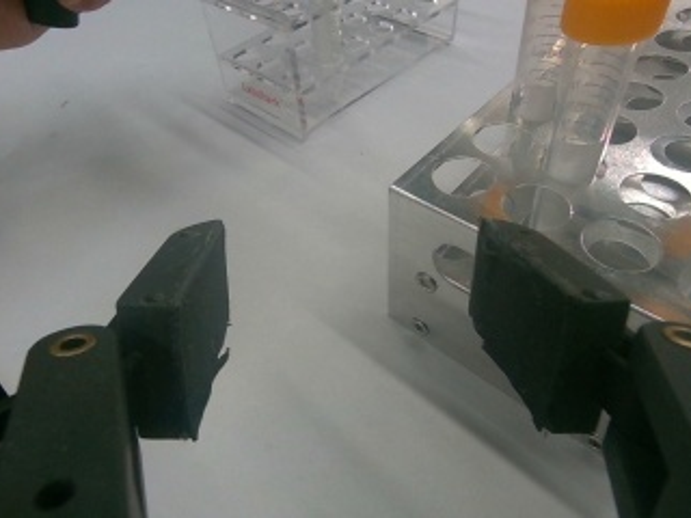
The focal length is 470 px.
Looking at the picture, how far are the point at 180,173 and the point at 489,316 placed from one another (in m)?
0.23

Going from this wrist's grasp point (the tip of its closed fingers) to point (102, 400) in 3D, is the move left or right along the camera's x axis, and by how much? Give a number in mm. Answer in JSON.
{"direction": "left", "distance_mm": 33}

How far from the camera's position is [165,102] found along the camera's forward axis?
33.0 cm

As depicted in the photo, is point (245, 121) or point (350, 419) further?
point (245, 121)

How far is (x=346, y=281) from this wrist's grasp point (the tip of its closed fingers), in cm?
10.5

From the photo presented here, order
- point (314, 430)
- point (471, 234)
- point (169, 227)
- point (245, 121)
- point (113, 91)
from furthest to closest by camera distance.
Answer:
point (113, 91), point (245, 121), point (169, 227), point (314, 430), point (471, 234)

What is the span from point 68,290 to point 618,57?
0.781ft

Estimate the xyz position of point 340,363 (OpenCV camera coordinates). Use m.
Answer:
(-0.002, 0.043, 0.191)

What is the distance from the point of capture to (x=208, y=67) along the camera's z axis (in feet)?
1.17

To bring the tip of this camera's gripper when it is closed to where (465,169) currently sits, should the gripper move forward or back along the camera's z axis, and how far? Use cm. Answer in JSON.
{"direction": "forward", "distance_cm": 3.9}

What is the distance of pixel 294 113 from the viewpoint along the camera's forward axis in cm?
27.5

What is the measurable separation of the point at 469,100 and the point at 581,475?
226 millimetres

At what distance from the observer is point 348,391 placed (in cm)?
18.3

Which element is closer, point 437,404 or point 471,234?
point 471,234

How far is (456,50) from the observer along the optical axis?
34.4 centimetres

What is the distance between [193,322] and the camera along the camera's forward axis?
3.07 inches

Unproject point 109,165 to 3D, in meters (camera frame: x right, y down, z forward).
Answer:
(-0.150, -0.060, 0.287)

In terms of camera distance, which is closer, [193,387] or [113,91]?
[193,387]

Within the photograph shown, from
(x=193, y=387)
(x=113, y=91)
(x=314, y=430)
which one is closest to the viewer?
(x=193, y=387)

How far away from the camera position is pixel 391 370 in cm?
18.8

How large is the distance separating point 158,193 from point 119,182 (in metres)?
0.03

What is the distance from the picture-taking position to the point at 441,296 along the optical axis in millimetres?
168

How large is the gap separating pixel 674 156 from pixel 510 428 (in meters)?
0.10

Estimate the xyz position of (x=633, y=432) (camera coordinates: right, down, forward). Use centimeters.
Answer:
(4.3, 2.6, 7.2)

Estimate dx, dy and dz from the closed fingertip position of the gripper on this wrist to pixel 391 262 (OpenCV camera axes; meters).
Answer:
(0.015, -0.007, 0.062)

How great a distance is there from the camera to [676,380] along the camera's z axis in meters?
0.06

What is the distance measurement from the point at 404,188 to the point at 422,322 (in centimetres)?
6.3
